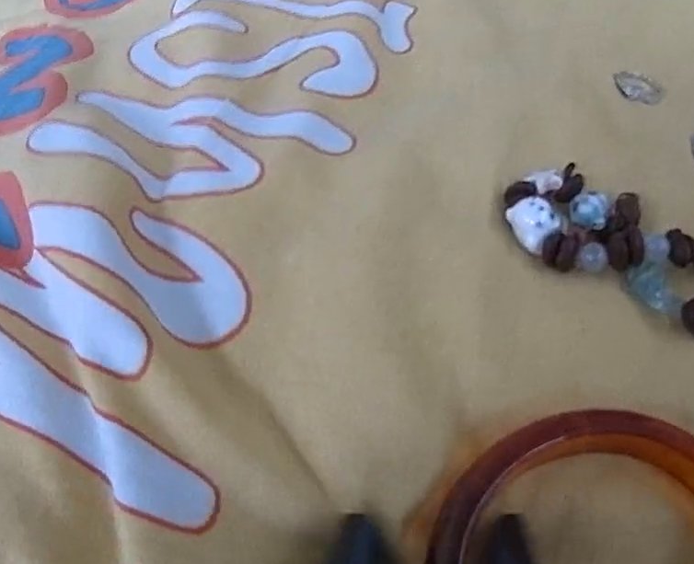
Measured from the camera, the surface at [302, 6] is 22.6 cm away.
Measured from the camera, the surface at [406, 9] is 22.0 cm away.
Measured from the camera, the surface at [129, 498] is 10.5 cm away.
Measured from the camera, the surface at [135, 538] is 10.0 cm away.
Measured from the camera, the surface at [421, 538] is 10.3 cm away.
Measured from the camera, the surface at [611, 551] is 9.5 cm away.
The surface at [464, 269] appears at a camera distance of 14.0 cm.
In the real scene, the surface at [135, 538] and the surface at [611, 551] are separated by 9.8 cm, point to point.
